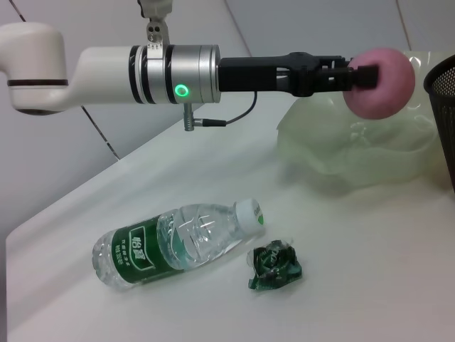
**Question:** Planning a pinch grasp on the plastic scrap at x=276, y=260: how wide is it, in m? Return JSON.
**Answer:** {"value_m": 0.038}

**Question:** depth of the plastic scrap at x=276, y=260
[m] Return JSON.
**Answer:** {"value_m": 0.359}

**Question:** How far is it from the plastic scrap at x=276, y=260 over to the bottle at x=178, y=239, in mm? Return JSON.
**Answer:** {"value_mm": 103}

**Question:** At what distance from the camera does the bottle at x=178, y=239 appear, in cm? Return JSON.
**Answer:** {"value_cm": 41.1}

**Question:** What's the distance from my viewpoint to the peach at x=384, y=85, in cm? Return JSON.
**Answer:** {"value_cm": 37.2}

